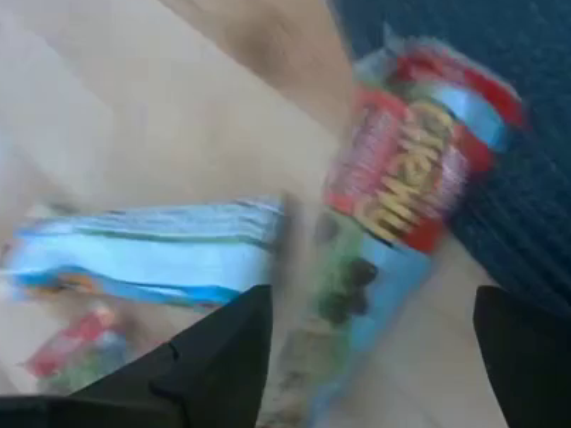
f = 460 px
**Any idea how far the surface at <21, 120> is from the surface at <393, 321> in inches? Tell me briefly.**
It's about 7.4 inches.

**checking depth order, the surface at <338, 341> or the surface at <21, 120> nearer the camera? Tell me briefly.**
Pretty sure it's the surface at <338, 341>.

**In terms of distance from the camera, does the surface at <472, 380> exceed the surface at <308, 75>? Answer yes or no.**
No

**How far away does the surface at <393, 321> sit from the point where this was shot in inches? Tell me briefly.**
The depth is 4.9 inches.

